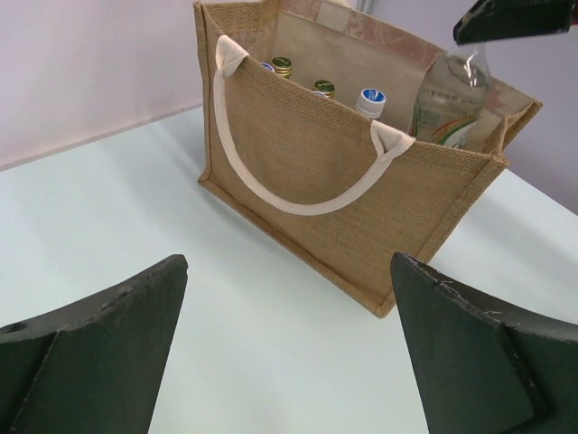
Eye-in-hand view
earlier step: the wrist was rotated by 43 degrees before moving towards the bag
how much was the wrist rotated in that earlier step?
the wrist was rotated by 43 degrees.

From the fingertips, how far forward (along the gripper axis) is the white handle @ (x=301, y=209)? Answer in millimeters.
166 millimeters

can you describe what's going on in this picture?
an open brown woven bag with a pale strap on its side sits on a white surface, with a few capped bottles inside. a dark gripper at the top right is by a clear bottle at one end of the bag. two more dark gripper fingers show at the bottom of the view.

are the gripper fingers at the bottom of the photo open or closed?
they're open

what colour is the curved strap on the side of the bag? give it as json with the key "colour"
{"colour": "white"}

